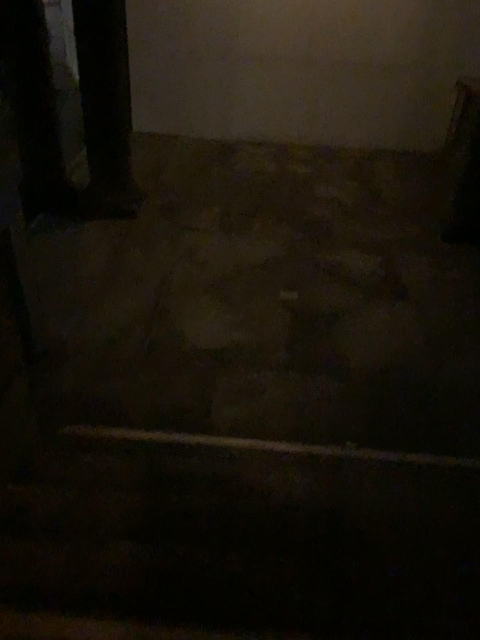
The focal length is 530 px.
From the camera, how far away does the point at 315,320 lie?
3.82m

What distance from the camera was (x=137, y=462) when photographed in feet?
7.41

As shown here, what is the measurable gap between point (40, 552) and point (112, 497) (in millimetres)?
374

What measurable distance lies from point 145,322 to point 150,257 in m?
0.94

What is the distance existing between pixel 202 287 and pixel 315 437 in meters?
1.75

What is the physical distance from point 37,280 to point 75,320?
1.88 ft

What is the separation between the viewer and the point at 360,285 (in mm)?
4250

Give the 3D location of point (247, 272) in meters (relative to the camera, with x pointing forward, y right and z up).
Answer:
(4.34, 0.07, 0.33)

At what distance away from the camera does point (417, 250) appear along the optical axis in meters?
4.81

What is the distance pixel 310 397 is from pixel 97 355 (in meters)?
1.36

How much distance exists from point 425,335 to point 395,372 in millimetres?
507

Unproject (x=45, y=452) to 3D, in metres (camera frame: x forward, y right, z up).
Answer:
(2.35, -0.86, -0.62)

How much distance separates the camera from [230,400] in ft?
10.1

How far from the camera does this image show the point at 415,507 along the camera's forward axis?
2.05 metres

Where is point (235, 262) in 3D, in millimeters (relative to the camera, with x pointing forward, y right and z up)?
(4469, -34, 428)

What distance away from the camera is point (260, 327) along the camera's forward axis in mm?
3717

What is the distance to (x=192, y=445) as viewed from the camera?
97.5 inches

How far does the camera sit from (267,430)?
9.22 feet
